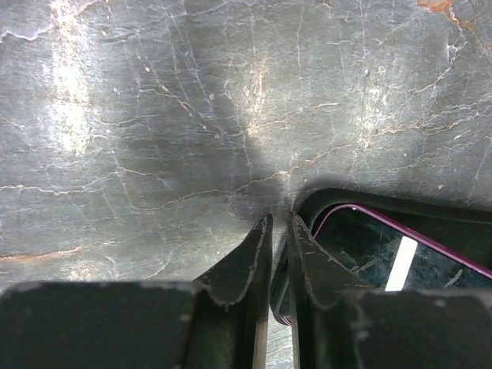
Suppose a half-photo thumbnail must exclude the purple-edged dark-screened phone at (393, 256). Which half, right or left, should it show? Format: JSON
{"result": "left"}

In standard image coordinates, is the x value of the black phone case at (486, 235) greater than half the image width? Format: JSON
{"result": "yes"}

